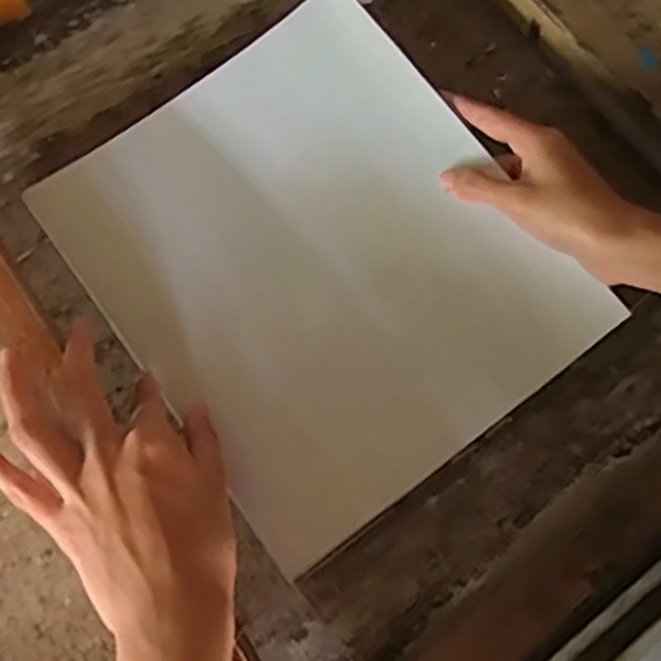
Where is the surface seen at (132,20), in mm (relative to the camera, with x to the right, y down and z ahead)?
(-133, -211, 533)

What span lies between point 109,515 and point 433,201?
0.240 metres

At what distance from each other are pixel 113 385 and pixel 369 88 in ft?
0.750

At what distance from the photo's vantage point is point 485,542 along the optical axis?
0.434 meters

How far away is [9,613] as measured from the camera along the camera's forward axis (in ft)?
1.403

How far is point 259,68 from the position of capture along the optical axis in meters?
0.484

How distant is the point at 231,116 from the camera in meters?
0.482

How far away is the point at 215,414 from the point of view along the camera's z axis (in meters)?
0.445

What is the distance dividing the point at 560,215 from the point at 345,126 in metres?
0.144

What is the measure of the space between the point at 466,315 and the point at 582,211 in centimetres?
8.6

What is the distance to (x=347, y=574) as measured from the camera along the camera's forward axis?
427 millimetres

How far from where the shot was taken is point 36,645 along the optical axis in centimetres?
42.3

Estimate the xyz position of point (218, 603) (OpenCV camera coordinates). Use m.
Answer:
(-0.045, 0.111, 0.349)

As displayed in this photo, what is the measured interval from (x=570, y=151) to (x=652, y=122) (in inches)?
2.84

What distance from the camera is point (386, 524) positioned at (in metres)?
0.433

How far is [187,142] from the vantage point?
480 mm

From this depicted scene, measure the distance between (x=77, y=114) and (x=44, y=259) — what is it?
99 millimetres

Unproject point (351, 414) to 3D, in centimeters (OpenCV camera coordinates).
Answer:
(1.2, 4.4, 44.2)
